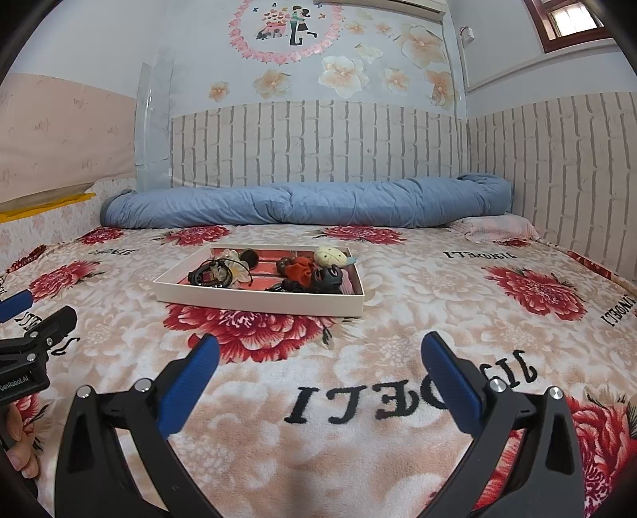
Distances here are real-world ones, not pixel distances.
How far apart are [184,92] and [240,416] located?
1.670 metres

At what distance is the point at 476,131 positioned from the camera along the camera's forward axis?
3.572 ft

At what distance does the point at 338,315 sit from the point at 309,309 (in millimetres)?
42

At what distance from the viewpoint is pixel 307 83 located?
43.72 inches

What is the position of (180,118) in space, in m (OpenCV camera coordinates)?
(-0.851, -0.873, 1.136)

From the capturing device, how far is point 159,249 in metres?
0.607

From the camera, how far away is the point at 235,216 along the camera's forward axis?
0.910 m

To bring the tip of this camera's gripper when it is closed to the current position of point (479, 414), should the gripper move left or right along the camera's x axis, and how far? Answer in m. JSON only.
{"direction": "right", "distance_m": 0.050}

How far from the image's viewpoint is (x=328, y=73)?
3.577 ft

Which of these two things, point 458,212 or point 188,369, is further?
point 458,212

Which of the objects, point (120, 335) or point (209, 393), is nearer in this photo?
point (209, 393)

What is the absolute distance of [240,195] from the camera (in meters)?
0.923

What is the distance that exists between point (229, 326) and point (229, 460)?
19.7 cm

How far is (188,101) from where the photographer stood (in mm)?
1101

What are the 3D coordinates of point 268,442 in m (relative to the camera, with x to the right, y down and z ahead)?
(-0.039, 0.137, 0.147)

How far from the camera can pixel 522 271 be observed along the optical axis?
0.487 meters

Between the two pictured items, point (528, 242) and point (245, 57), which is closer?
point (528, 242)

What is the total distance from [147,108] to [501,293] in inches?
75.33

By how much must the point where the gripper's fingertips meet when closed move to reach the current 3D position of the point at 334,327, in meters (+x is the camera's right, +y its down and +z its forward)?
(0.019, 0.051, 0.191)

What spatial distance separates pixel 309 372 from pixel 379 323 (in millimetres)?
129

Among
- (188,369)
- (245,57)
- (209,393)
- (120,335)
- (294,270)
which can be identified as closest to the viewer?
(188,369)

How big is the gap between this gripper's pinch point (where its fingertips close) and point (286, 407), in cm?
11.2

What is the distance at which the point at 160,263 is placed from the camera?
0.502m

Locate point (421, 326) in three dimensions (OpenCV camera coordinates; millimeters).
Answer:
(136, 87, 299)

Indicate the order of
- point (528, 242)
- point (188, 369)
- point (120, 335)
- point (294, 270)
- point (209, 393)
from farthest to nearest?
point (528, 242), point (294, 270), point (120, 335), point (209, 393), point (188, 369)

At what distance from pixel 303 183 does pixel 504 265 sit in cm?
85.4

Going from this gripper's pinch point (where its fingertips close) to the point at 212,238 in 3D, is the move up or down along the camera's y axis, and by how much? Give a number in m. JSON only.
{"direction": "up", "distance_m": 0.112}
